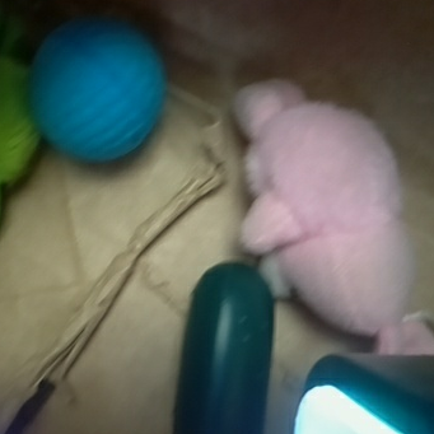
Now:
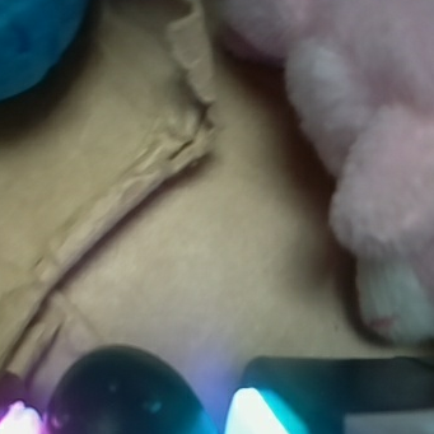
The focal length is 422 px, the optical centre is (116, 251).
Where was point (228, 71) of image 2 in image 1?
[231, 137]
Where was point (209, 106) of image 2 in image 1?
[221, 163]
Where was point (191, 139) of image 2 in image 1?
[212, 176]
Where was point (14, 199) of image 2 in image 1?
[117, 206]
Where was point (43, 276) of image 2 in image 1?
[136, 247]
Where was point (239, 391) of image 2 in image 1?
hidden
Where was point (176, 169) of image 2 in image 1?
[204, 193]
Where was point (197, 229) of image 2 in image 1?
[214, 223]
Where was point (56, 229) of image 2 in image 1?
[141, 223]
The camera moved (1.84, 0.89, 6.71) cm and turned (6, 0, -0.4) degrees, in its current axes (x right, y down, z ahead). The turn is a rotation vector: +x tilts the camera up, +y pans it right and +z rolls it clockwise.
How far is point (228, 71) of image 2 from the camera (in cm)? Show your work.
Match in image 1: (231, 137)
Lens distortion: small
Corrected for the turn = (231, 137) rotated by (-6, 0, 0.4) degrees = (229, 184)
Parallax in y = 184 - 71 = 113 px
Pixels from centre = 184 - 251 = -67 px
Depth = (focal length * move down - pixels from centre * move ahead) / parallax = (422 * 0.89 - (-67) * 6.71) / 113 = (375.58 - (-449.57)) / 113 = 825.15 / 113 = 7.3 cm
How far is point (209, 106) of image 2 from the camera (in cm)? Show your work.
Match in image 1: (221, 163)
Lens distortion: small
Corrected for the turn = (221, 163) rotated by (-6, 0, 0.4) degrees = (220, 209)
Parallax in y = 209 - 106 = 103 px
Pixels from centre = 209 - 251 = -42 px
Depth = (focal length * move down - pixels from centre * move ahead) / parallax = (422 * 0.89 - (-42) * 6.71) / 103 = (375.58 - (-281.82)) / 103 = 657.4 / 103 = 6.4 cm
